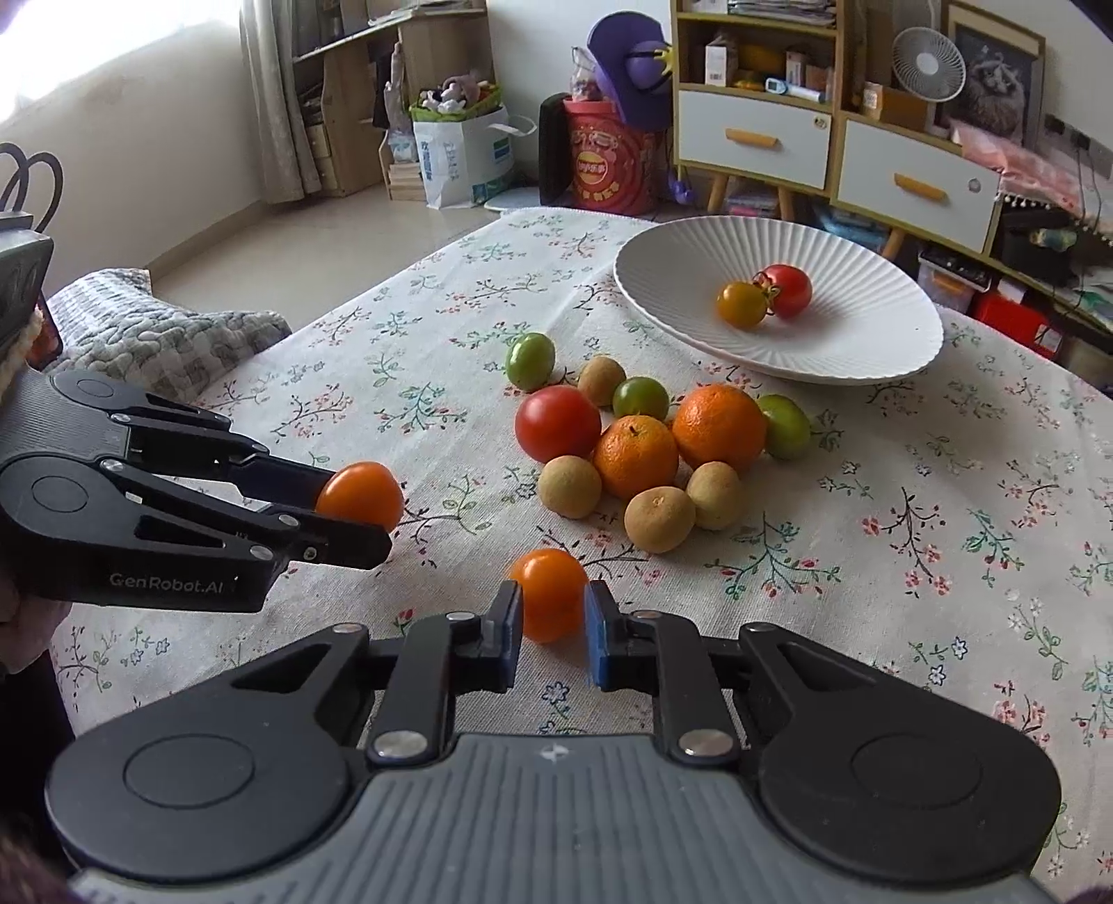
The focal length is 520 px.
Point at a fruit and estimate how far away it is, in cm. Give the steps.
Pixel: (558, 422)
Opposite edges: (515, 429), (600, 416)
Size in the image = √((600 − 515)² + (429 − 416)²) = 86 px
True size ≈ 3.8 cm
Distance from the camera = focal length × true size ÷ size in the image = 520 × 3.8 ÷ 86 = 23.0 cm
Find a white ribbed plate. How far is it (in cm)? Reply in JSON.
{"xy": [871, 325], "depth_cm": 26.9}
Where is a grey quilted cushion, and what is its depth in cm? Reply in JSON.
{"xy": [117, 331], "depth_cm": 28.9}
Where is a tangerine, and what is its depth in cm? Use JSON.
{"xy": [721, 425], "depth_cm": 20.4}
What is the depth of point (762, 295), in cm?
28.3
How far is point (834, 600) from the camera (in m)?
0.177
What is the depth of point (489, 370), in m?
0.299
